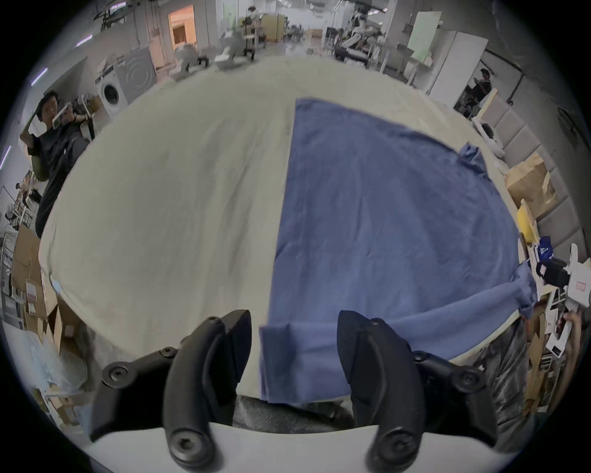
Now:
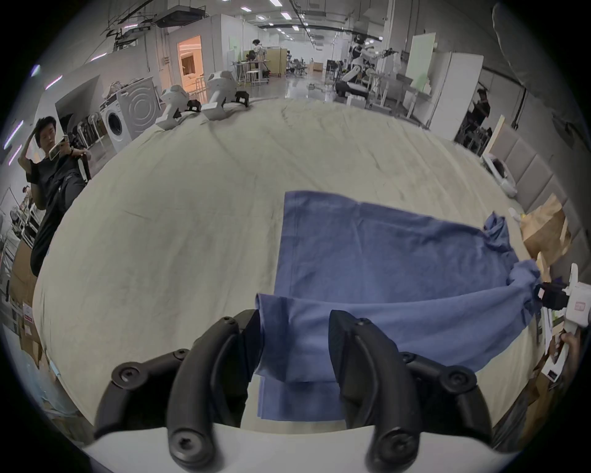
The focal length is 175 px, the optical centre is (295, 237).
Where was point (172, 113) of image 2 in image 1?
[185, 66]
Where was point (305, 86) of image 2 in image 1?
[303, 50]
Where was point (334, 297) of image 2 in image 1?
[334, 145]
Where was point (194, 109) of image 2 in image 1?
[203, 63]
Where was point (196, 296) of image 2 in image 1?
[234, 145]
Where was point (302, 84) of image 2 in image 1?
[300, 49]
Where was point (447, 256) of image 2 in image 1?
[421, 152]
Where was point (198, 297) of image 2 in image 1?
[235, 146]
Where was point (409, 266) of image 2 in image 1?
[388, 145]
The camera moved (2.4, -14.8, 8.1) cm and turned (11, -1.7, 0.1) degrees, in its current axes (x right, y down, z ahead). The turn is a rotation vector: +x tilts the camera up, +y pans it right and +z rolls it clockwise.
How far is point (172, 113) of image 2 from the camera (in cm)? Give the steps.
In image 1: (185, 66)
Lens distortion: too large to triangulate
Depth by eye ~ 45.8 cm
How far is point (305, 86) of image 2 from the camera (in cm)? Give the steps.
In image 1: (303, 50)
Lens distortion: too large to triangulate
Depth by eye ~ 338.4 cm
